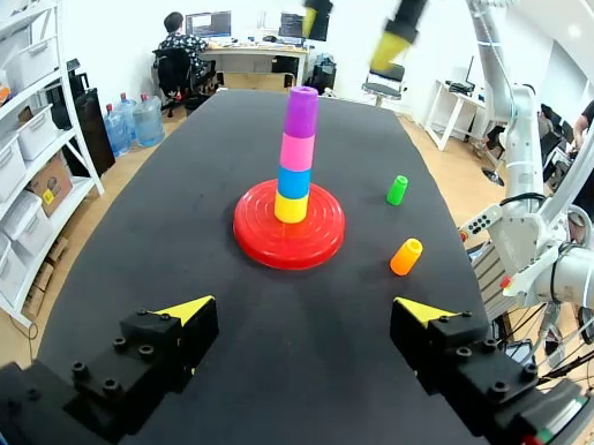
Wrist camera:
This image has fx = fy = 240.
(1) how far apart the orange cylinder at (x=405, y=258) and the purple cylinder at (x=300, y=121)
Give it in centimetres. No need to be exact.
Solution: 23 cm.
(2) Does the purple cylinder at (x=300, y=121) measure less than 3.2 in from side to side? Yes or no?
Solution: Yes.
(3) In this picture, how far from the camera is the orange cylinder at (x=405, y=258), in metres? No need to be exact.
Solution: 0.31 m.
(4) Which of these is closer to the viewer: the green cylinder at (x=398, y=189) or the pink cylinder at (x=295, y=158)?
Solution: The pink cylinder.
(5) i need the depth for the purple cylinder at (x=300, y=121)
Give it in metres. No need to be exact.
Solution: 0.25 m.
